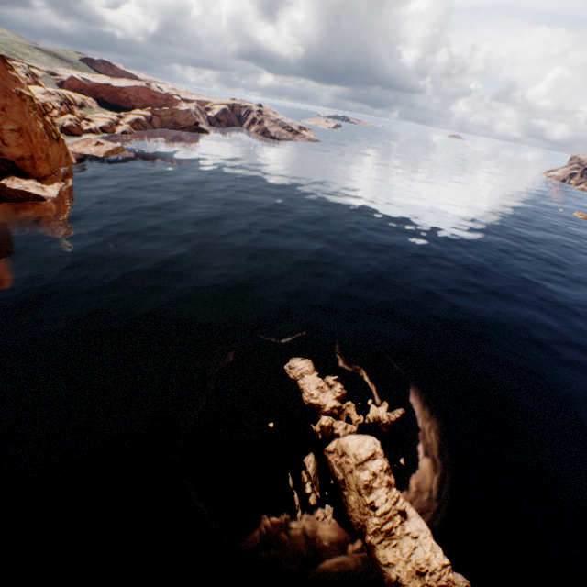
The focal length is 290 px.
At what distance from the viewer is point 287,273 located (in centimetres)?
3719

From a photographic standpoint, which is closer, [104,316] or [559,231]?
[104,316]

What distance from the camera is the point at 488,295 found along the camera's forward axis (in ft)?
131

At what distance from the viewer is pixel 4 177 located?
44750 millimetres

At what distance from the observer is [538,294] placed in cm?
4200

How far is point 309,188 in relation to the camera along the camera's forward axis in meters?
70.7

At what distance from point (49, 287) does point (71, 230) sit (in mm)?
13363

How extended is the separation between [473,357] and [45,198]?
200 ft

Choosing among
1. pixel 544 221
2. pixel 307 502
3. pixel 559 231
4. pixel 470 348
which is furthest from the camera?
pixel 544 221

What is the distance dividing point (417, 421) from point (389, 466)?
5.90 metres

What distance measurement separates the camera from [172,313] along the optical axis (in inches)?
1115

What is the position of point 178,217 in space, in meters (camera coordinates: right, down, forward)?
(-18.22, -11.98, 46.47)

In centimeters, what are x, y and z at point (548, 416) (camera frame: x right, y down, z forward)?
(2123, 1025, 2439)

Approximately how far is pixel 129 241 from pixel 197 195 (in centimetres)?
2143

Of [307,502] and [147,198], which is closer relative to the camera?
[307,502]

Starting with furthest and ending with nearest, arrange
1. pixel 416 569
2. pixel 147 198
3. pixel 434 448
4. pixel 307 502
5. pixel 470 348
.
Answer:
pixel 147 198, pixel 470 348, pixel 434 448, pixel 307 502, pixel 416 569

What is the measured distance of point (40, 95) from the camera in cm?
7719

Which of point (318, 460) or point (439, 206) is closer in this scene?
point (318, 460)

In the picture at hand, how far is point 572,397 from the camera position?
26516 mm

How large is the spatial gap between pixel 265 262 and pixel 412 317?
63.1 feet

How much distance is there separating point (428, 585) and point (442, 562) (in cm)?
118

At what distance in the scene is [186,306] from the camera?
2938 centimetres

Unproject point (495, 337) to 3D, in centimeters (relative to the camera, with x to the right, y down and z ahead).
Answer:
(2231, 481, 3238)
